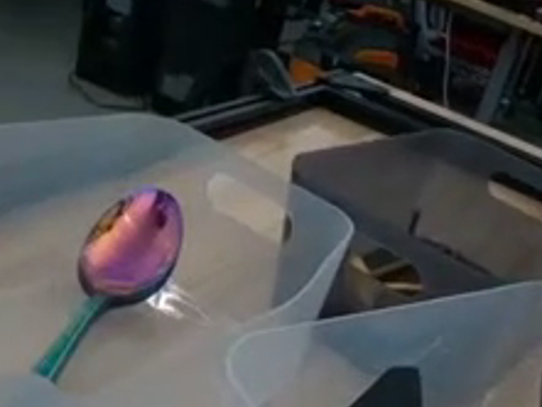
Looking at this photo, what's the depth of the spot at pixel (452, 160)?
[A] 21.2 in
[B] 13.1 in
[A] 21.2 in
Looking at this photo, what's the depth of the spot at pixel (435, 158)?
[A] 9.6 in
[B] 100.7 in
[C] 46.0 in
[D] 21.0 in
[D] 21.0 in
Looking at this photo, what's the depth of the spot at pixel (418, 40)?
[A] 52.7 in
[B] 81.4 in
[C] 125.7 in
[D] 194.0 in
[C] 125.7 in
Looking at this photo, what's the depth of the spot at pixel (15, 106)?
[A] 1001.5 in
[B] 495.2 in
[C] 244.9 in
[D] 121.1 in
[D] 121.1 in
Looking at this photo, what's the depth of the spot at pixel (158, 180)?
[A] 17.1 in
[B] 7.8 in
[A] 17.1 in
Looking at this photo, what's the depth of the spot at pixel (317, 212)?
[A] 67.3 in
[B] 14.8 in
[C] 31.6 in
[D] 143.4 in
[B] 14.8 in
